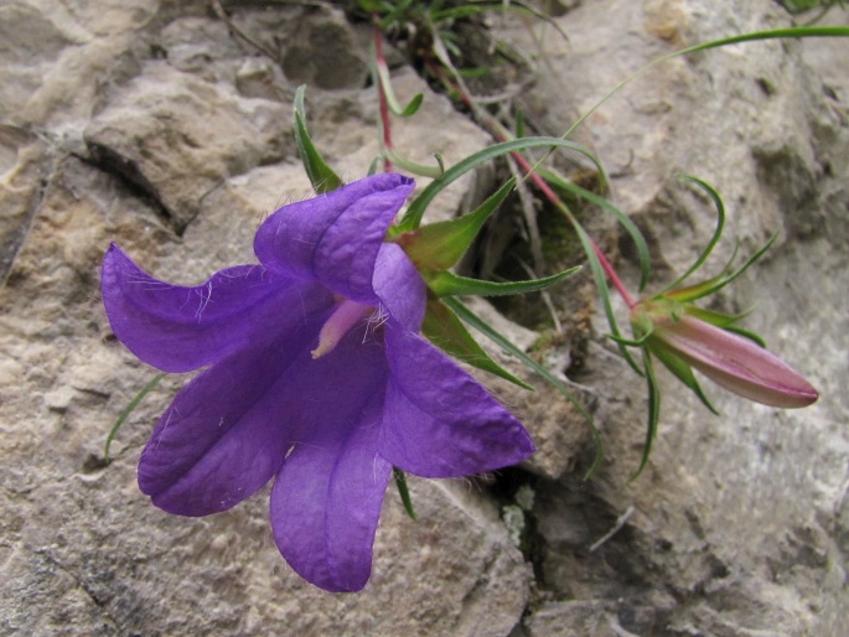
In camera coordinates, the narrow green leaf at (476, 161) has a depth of 5.3in.
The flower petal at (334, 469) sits 4.7in from the camera.
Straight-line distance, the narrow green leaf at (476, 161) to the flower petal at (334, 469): 1.6in.
